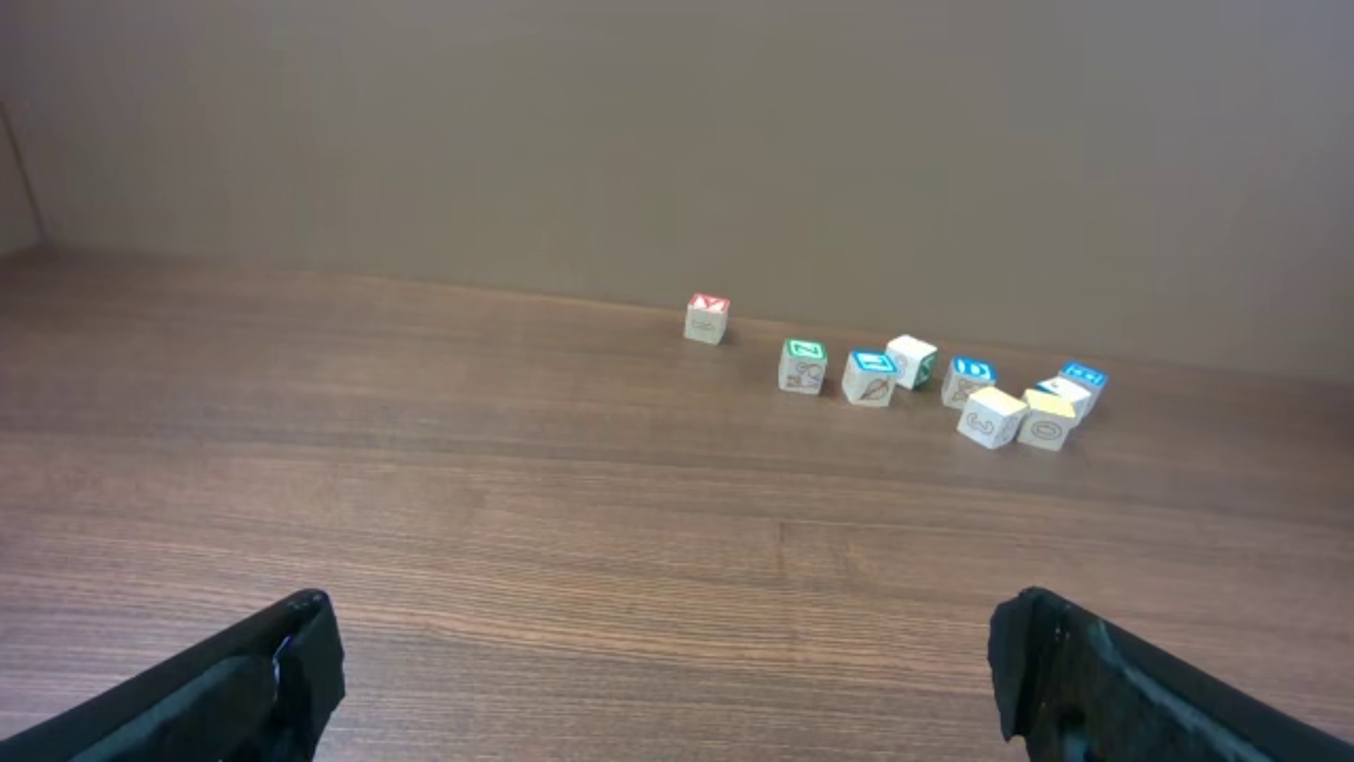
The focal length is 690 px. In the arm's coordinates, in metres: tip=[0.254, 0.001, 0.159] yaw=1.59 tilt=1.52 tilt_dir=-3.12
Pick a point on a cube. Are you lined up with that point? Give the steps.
Cube: at (995, 411)
Where the gripper would land if it went straight down: below the picture
Offset right in the picture: about 0.236 m
Offset up in the picture: about 0.340 m
Picture right, in the arm's axes = (cos(yaw), sin(yaw)) = (cos(1.59), sin(1.59)) = (-0.019, 1.000)
Picture up, in the arm's axes = (-sin(yaw), cos(yaw)) = (-1.000, -0.019)
Move = offset right * picture right + offset up * picture up = 0.236 * (-0.019, 1.000) + 0.340 * (-1.000, -0.019) = (-0.344, 0.230) m
Goal = tip + move = (0.254, 0.001) + (-0.344, 0.230) = (-0.090, 0.231) m
Length of the move = sqrt((-0.344)^2 + 0.230^2) = 0.414 m
Lined up (within 0.02 m)? 0.414 >= 0.02, so no
